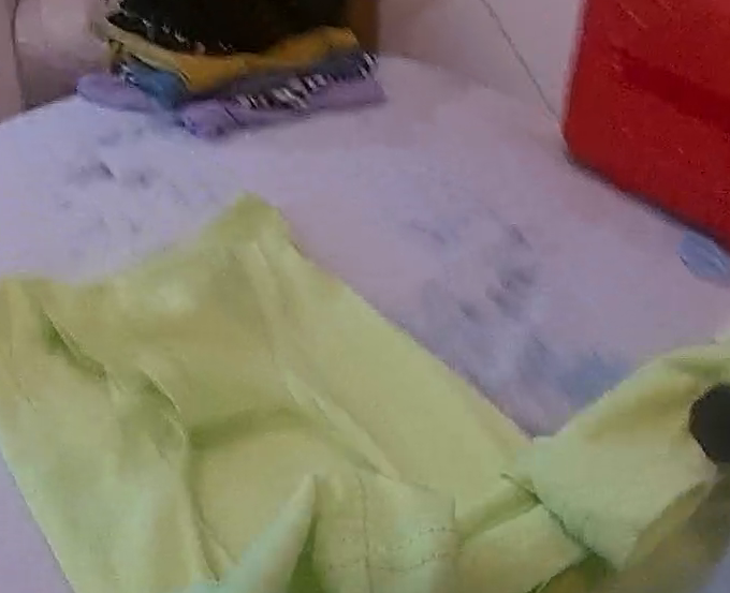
Camera-to-pixel 533,403 range, in cm? -> 36.7
Tell me how far it is between pixel 350,358 and pixel 543,35. I need it in cm. -> 74.2
Looking at this photo, what's the depth of pixel 553,418, in cm? -> 35.9
Find the depth of pixel 631,316. I need it in cm. -> 45.5
Less than 30 cm between the lens and pixel 618,425? -> yep
Could you estimate how far pixel 543,35 is from the camera, in cm? -> 90.8
Pixel 350,358 is it farther from camera than pixel 241,95? -> nope
what's the real distance pixel 533,403 to pixel 241,95
I need it in cm. -> 46.0
